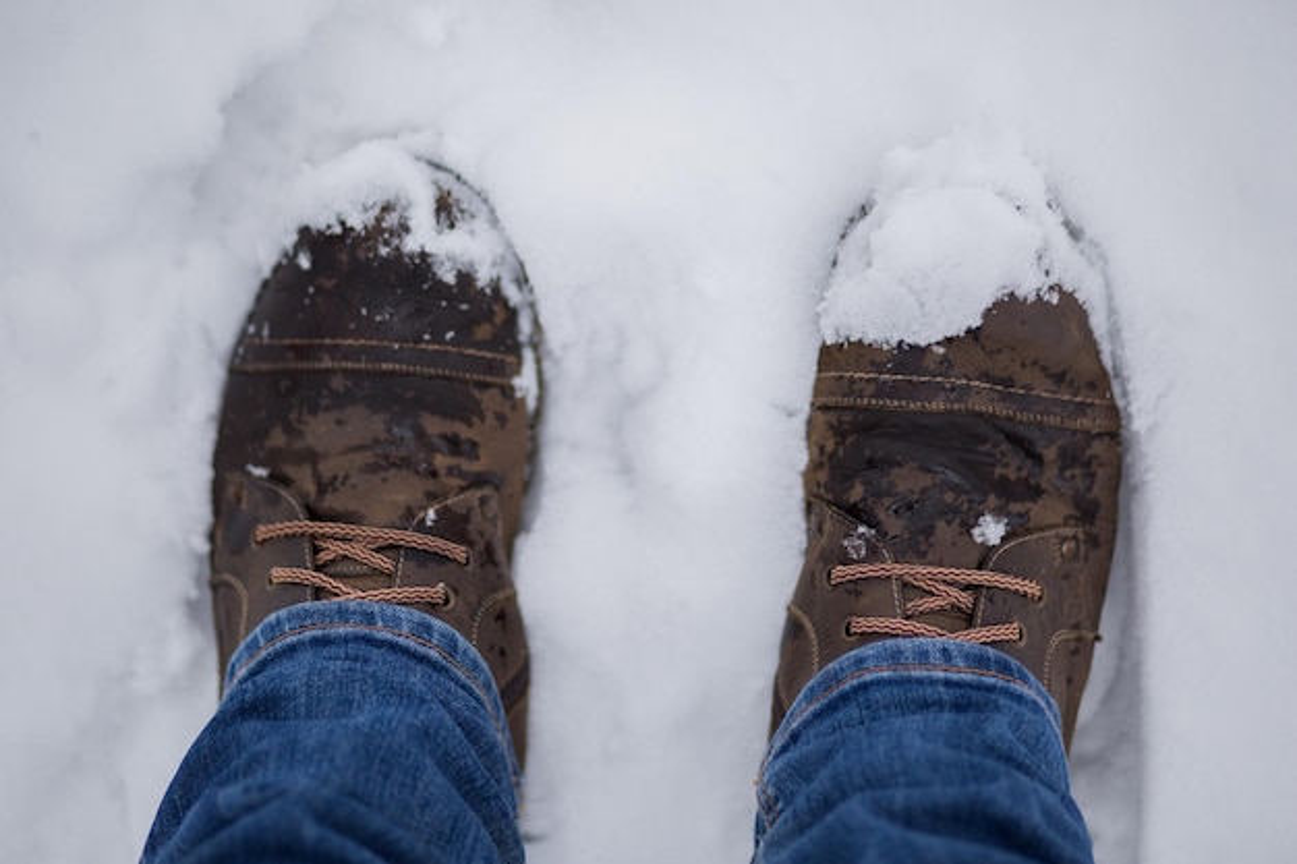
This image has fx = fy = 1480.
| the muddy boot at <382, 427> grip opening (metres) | 0.11 |
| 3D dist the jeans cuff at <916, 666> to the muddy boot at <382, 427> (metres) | 0.20 |
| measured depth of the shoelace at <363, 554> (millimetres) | 504 |
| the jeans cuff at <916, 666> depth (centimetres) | 46 |
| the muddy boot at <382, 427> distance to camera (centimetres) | 52 |
